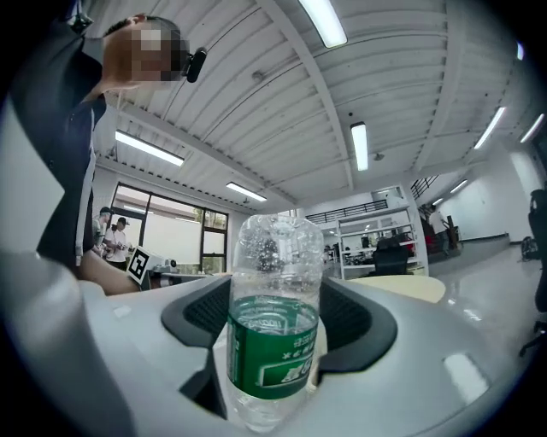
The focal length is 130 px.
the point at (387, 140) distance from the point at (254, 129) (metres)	2.46
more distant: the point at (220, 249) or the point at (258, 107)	point at (220, 249)
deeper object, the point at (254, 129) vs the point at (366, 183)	point at (366, 183)
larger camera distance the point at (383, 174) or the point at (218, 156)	point at (383, 174)
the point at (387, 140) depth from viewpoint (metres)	1.79
